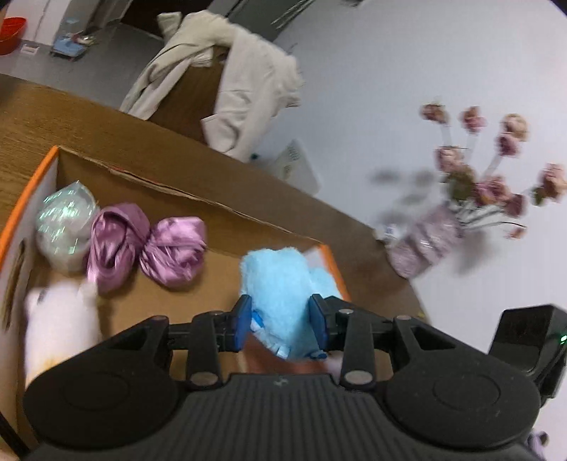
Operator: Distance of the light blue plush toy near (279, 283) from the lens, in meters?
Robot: 0.16 meters
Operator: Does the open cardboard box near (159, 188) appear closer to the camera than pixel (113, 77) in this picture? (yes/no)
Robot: yes
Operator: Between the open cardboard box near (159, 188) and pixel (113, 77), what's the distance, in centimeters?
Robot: 241 centimeters
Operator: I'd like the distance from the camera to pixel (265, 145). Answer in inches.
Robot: 67 inches
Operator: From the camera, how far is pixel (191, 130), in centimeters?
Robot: 88 centimeters
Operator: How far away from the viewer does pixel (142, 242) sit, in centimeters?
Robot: 21 centimeters
